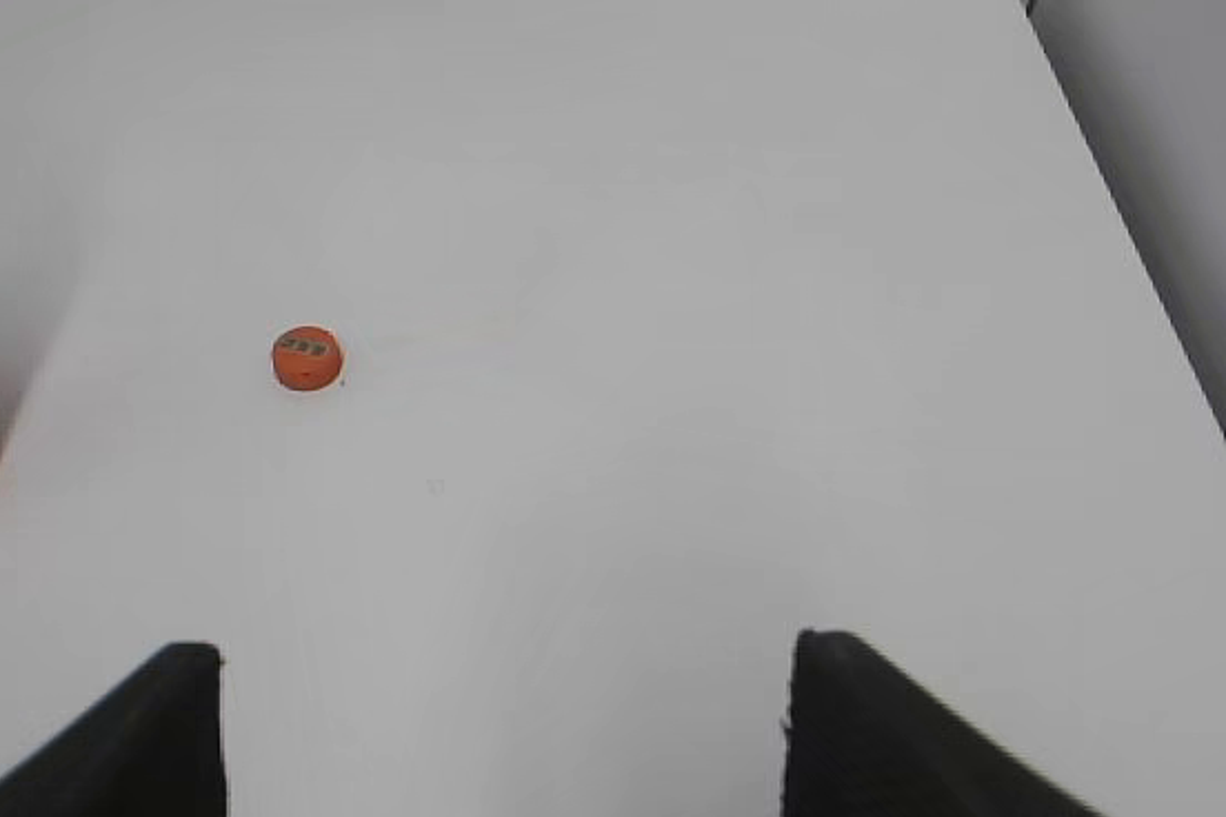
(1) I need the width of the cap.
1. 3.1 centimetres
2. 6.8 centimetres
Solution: 1. 3.1 centimetres
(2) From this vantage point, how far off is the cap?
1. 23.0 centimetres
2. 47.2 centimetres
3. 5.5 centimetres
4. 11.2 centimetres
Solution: 2. 47.2 centimetres
